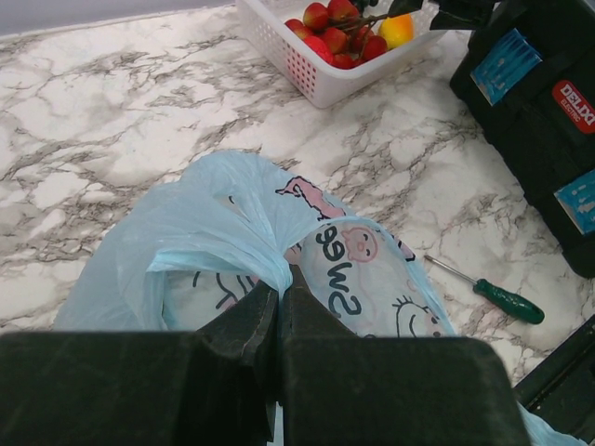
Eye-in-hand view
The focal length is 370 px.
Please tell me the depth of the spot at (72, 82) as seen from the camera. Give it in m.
0.480 m
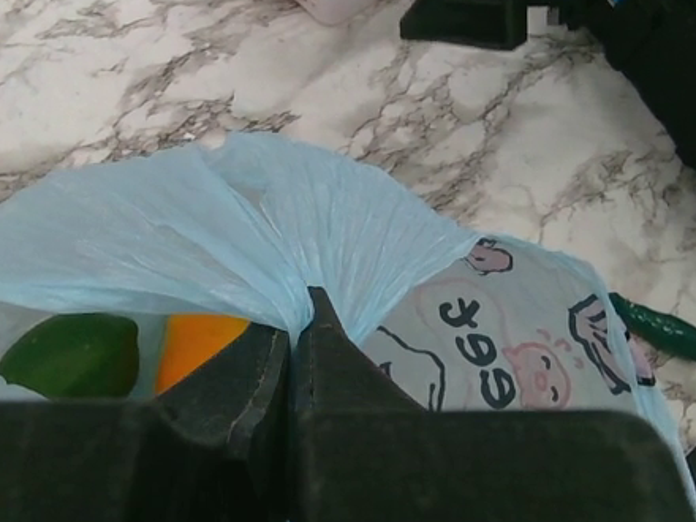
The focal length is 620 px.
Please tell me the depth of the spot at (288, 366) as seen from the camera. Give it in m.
0.101 m
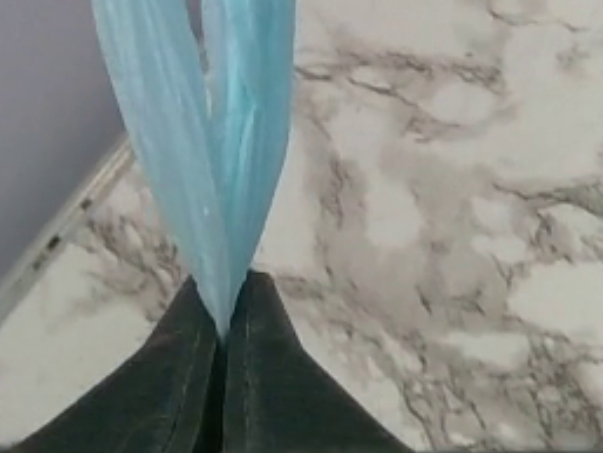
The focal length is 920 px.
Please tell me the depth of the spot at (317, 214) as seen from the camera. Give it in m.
0.495 m
